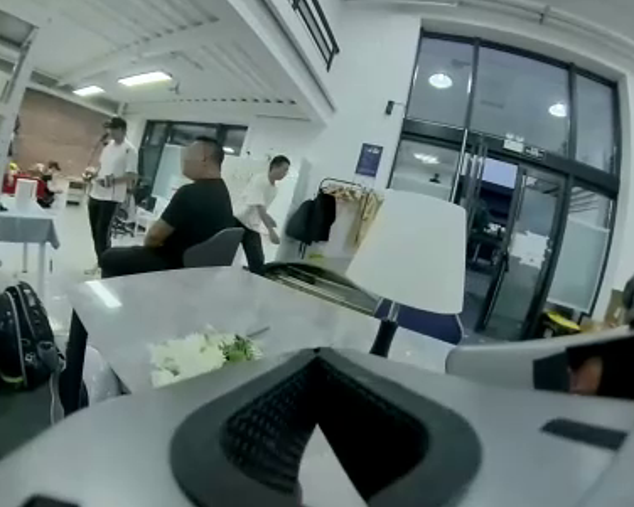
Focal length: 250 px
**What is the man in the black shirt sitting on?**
A gray chair.

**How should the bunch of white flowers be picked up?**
Grip it gently by the stems so the petals don't get crushed.

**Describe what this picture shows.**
A bright indoor space with a table in front, a man seated in a chair, two people in white shirts standing or walking behind, and tall glass doors on the right.

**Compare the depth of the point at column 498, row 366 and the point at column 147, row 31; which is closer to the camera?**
point at column 498, row 366

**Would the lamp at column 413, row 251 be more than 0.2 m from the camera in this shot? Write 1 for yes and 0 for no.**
1

